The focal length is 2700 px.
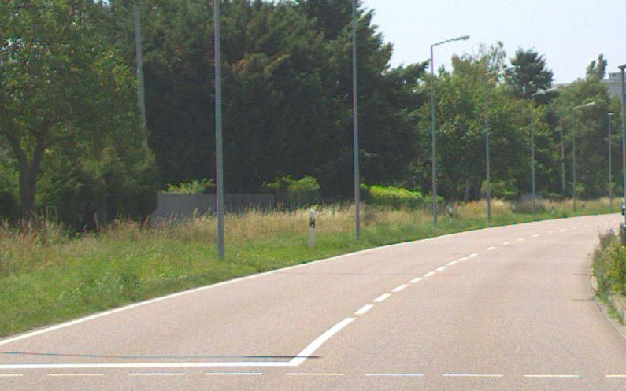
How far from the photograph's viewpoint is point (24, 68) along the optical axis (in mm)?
79129

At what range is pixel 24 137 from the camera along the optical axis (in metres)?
79.0

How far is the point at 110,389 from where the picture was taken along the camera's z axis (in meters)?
21.4

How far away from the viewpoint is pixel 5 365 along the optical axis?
25.1 m

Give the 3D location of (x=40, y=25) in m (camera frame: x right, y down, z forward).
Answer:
(-7.85, -4.89, 78.67)

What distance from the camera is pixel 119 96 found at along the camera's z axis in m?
78.2

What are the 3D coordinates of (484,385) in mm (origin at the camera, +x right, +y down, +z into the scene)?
(1403, 1551, 22050)

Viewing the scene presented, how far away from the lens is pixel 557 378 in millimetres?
23138

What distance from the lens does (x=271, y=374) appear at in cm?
2324

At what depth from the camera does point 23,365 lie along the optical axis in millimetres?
25059

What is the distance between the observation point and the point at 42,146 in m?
79.8
